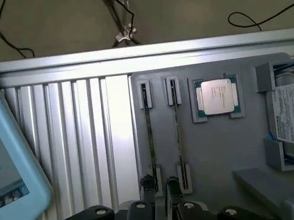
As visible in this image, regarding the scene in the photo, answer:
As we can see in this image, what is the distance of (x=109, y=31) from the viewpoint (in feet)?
3.881

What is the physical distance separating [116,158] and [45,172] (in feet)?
0.325

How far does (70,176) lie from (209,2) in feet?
3.733

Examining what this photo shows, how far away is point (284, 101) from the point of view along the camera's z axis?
25.9cm

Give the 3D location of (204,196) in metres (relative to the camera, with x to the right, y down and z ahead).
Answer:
(0.074, 0.112, 0.308)

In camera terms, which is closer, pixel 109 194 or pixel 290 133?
pixel 290 133

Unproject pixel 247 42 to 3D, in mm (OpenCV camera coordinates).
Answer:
(131, -89, 317)

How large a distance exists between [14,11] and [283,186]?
1.375m

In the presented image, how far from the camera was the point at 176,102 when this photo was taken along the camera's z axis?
0.286m

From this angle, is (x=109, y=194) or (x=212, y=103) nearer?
(x=212, y=103)

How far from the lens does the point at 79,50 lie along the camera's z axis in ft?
3.877

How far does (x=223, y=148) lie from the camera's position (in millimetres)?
309

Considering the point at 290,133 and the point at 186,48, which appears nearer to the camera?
the point at 290,133

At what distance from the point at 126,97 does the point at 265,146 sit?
0.189m

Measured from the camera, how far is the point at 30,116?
0.322 m

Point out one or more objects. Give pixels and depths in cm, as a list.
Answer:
- ram (178,130): 30.9 cm
- slatted table (78,124): 32.4 cm
- slotted grey holder (219,149): 30.9 cm
- grey tray (219,161): 30.9 cm

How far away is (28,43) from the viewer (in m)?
1.185

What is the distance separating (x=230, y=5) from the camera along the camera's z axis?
1.182 meters
